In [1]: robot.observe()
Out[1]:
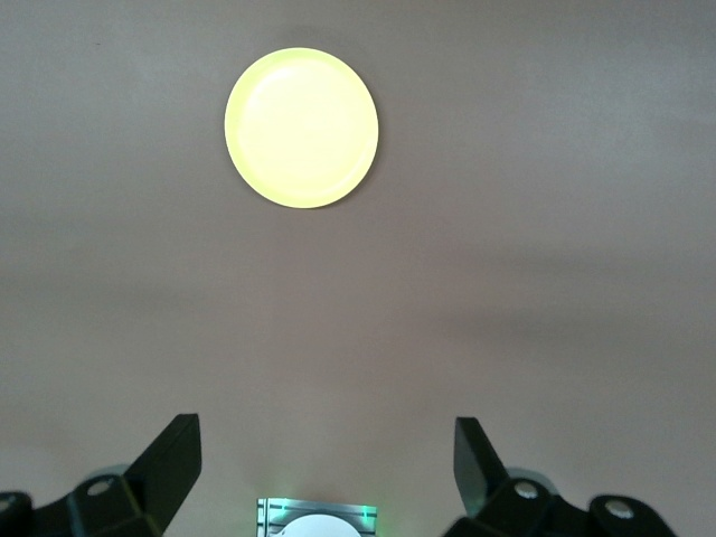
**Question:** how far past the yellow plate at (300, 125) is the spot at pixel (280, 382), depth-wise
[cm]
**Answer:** 10.6

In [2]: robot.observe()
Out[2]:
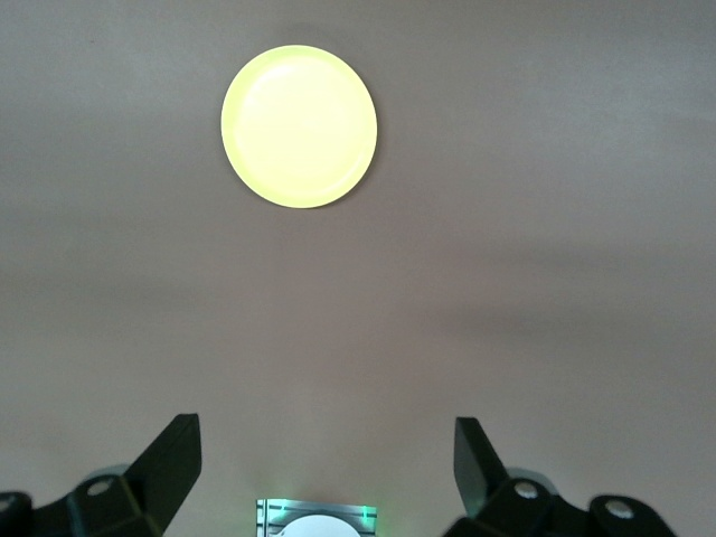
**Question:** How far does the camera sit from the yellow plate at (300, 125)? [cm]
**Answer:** 52.5

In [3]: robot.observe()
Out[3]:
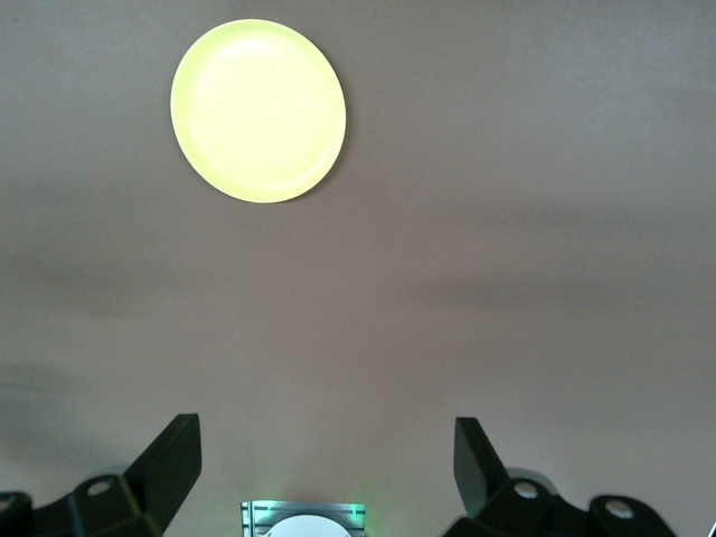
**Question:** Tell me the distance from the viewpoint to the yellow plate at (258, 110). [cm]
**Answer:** 47.0

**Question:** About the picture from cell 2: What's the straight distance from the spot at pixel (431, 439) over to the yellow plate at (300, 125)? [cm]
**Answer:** 48.6

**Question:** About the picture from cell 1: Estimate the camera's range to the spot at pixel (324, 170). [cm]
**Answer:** 54.6

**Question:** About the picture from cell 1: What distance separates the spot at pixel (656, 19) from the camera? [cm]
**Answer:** 49.8

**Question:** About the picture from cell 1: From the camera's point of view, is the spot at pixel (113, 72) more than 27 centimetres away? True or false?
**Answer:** True.

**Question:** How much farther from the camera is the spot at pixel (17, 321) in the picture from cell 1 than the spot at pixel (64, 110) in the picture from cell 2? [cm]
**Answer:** 8.8

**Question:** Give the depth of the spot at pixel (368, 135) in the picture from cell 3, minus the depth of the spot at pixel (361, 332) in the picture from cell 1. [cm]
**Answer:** -12.8

